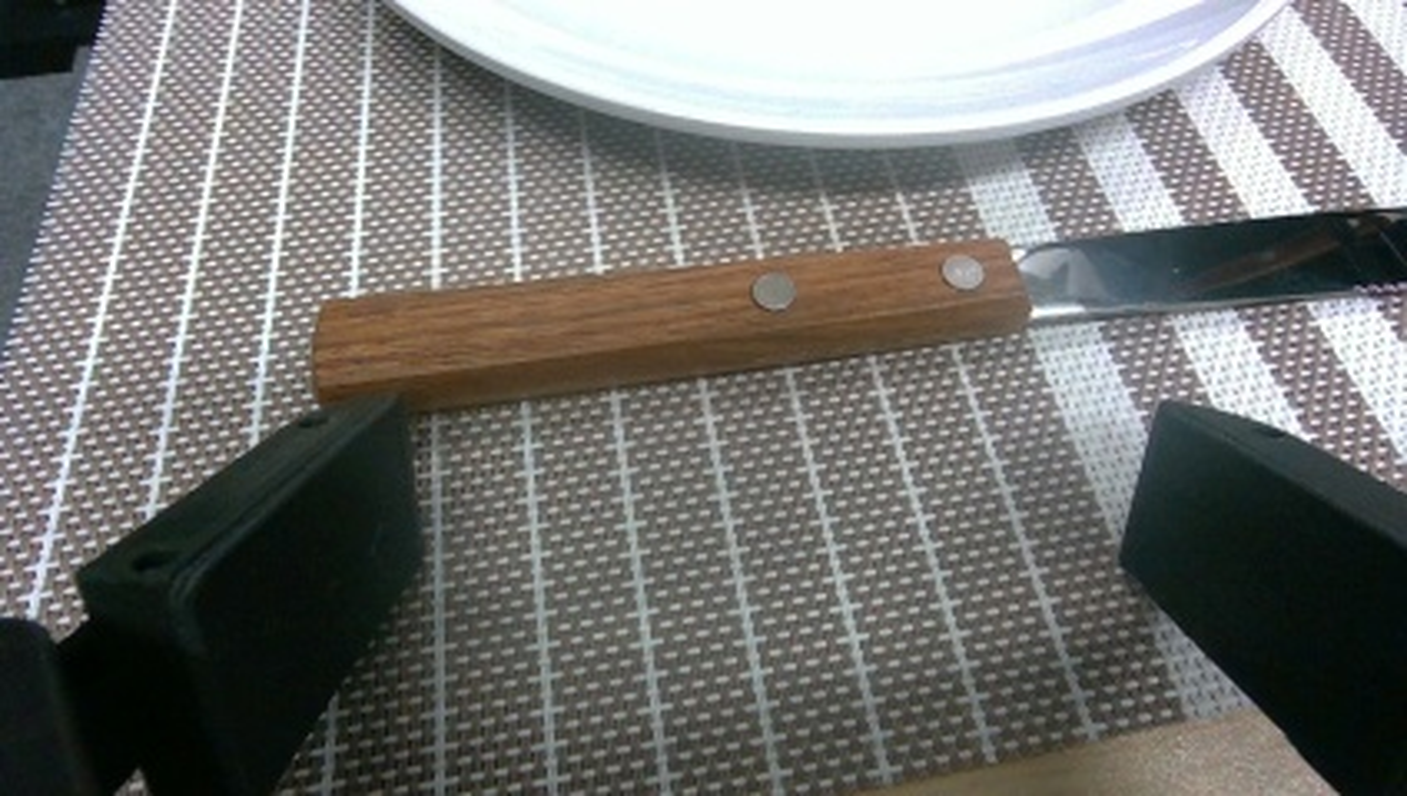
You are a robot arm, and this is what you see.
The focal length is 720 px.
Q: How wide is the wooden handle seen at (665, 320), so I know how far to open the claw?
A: Roughly 0.015 meters
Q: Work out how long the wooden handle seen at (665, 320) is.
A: Roughly 0.099 meters
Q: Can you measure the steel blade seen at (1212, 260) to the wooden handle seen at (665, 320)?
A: Roughly 0.087 meters
